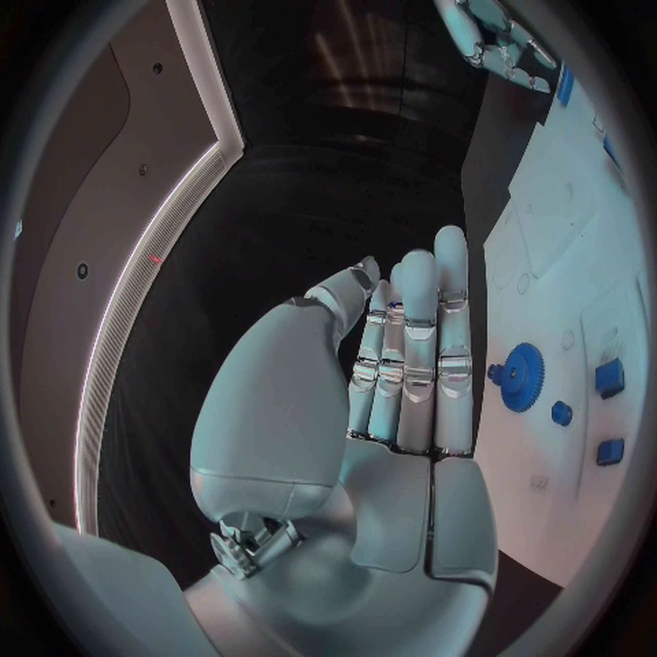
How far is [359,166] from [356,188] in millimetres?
211

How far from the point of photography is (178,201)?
112.7cm

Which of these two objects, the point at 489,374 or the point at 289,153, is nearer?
the point at 489,374

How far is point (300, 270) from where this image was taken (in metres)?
0.841

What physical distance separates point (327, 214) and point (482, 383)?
943mm

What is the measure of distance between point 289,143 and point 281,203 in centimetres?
75.9

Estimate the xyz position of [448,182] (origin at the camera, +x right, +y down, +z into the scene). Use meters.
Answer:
(0.755, -0.758, 0.918)

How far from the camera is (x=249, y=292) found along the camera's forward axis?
0.853 metres

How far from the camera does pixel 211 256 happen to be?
99.7 cm

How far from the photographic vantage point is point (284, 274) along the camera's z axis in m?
0.849

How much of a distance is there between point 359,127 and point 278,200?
0.763 m

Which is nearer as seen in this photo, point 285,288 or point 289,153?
point 285,288

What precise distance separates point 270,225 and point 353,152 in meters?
0.756

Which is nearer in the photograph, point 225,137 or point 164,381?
point 164,381

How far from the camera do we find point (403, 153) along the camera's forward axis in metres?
1.045

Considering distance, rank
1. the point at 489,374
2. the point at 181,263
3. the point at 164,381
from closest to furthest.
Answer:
the point at 489,374 → the point at 164,381 → the point at 181,263

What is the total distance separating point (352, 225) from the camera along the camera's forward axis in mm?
884

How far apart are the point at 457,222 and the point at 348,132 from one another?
0.972m

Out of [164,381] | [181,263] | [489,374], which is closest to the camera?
[489,374]

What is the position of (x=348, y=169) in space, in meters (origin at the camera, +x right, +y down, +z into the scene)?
(0.114, -0.840, 1.046)

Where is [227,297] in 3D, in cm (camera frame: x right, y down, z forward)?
(-52.7, -13.2, 86.7)

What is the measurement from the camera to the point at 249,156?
4.563ft

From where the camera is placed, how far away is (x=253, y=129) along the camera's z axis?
4.349 ft
